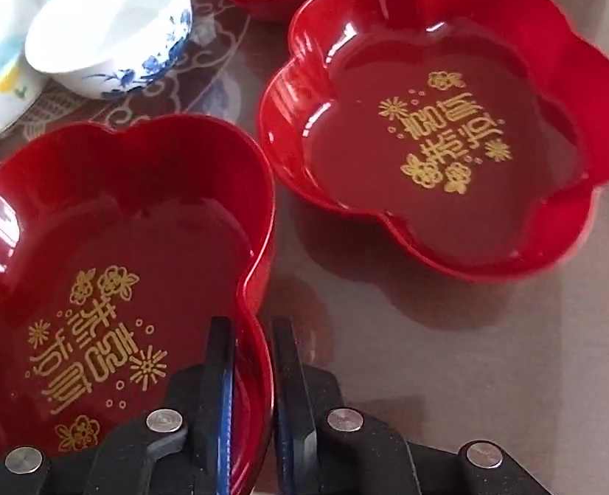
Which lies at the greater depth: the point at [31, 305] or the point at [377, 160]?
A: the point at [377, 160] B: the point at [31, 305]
A
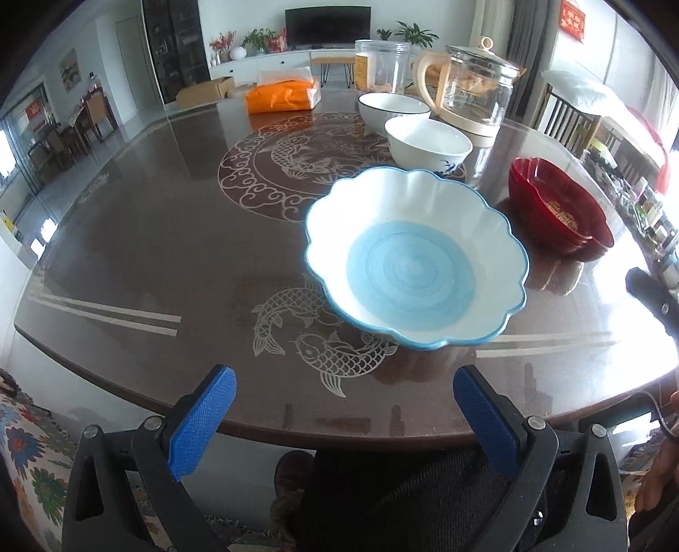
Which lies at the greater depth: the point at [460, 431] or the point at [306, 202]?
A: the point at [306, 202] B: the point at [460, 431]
A
